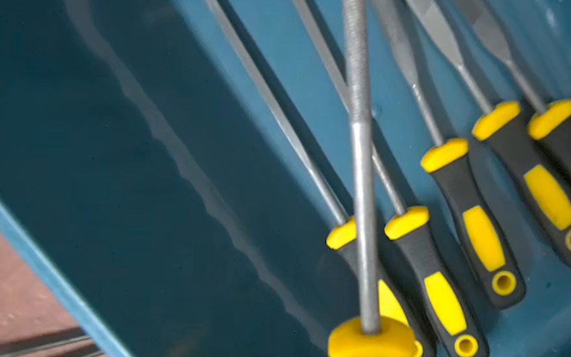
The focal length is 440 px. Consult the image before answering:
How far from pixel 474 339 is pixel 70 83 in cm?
15.4

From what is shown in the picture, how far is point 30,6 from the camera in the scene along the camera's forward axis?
0.491 ft

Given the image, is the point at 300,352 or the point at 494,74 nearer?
the point at 494,74

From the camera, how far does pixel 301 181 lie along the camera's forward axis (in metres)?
0.164

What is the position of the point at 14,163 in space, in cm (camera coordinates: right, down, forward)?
(-6.2, -0.3, 12.2)

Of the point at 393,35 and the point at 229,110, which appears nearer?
the point at 393,35

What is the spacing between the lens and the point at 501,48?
137 millimetres

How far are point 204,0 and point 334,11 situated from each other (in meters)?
0.044

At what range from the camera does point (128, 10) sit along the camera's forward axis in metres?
0.166

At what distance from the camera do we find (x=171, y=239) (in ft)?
0.492

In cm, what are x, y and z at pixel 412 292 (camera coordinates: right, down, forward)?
(4.9, 4.1, 15.9)

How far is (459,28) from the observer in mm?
140

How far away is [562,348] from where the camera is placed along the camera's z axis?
149 millimetres

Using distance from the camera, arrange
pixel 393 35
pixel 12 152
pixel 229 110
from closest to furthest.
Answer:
pixel 12 152, pixel 393 35, pixel 229 110

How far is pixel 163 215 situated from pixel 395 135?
8.1cm

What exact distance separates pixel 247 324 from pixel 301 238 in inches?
1.34

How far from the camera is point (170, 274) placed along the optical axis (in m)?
0.142

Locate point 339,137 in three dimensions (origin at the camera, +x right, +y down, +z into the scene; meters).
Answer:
(0.020, -0.014, 0.157)

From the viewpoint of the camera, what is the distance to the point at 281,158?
0.537 ft

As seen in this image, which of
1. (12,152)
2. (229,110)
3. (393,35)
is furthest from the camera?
(229,110)

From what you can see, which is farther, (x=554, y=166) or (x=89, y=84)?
(x=89, y=84)

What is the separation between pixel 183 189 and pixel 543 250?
0.436 ft

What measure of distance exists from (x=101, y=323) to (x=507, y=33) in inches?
5.66
